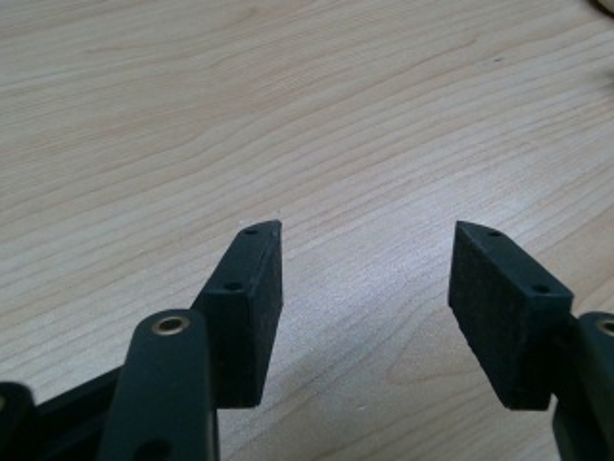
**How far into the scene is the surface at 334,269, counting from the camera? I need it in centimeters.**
approximately 14.4 centimeters

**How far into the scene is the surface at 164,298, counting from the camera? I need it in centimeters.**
approximately 14.1 centimeters

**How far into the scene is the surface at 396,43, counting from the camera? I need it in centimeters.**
approximately 22.7 centimeters

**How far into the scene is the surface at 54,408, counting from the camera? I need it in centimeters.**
approximately 6.2 centimeters

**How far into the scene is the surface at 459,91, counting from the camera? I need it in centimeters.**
approximately 20.0 centimeters

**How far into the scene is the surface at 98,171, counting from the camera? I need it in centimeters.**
approximately 17.7 centimeters

